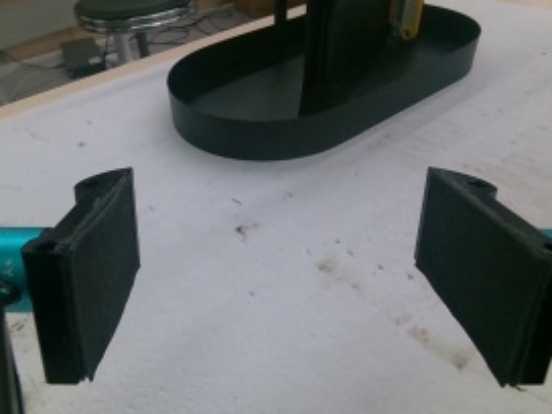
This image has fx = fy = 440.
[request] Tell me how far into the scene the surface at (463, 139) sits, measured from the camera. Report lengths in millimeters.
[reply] Approximately 308 millimeters.
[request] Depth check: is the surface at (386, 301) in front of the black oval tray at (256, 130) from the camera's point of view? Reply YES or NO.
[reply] YES
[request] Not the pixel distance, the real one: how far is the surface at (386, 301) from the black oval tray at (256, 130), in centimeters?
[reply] That's roughly 13 centimeters.
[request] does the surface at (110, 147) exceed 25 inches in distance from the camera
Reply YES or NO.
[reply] NO
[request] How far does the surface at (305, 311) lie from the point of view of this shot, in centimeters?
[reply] It's roughly 20 centimeters from the lens.
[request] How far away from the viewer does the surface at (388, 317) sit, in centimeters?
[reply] That's 20 centimeters.
